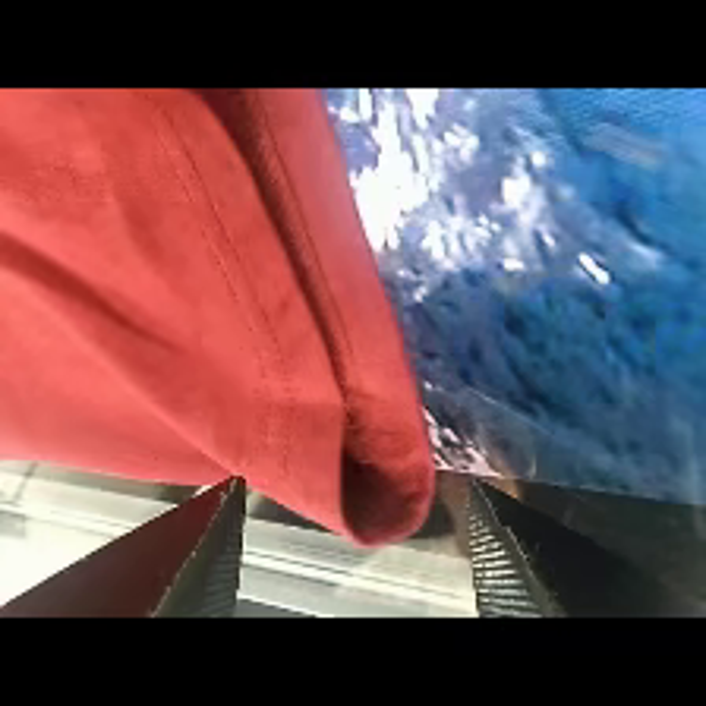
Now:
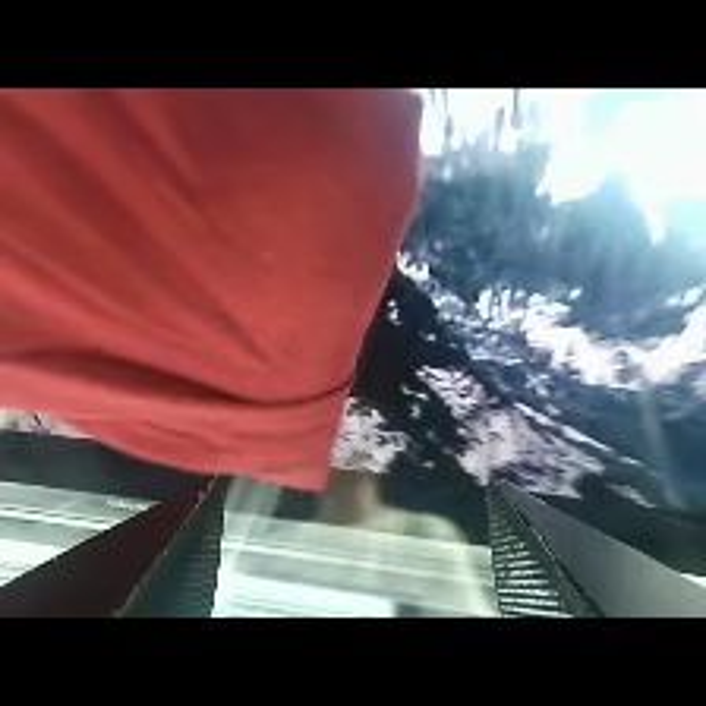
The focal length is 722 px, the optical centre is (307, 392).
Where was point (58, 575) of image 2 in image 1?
on the gripper
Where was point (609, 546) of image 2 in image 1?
on the gripper
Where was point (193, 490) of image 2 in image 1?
on the gripper
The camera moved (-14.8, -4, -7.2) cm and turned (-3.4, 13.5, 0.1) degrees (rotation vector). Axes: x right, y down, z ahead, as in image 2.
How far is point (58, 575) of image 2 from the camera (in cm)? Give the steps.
Match in image 1: it moves with the camera, so can't triangulate
Estimated depth: about 11.1 cm
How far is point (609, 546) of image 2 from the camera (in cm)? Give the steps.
Match in image 1: it moves with the camera, so can't triangulate
Estimated depth: about 12.7 cm
